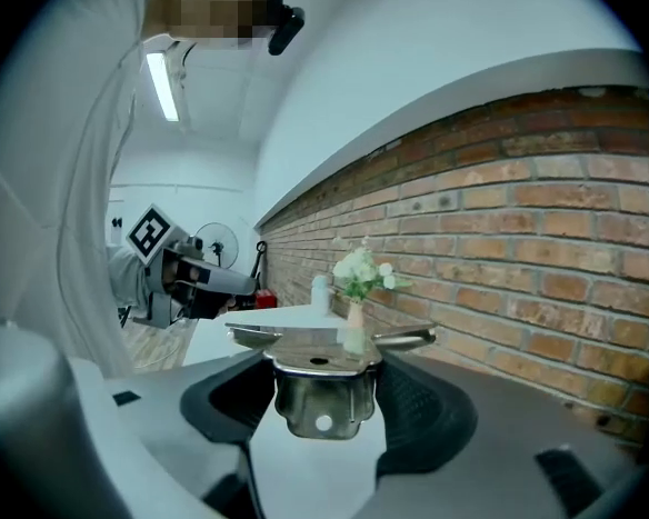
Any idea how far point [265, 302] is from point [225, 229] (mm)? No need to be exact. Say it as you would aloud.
one thousand five hundred forty-seven millimetres
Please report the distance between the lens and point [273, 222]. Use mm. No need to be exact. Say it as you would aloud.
one thousand nine hundred seventy-one millimetres
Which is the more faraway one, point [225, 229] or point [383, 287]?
point [225, 229]
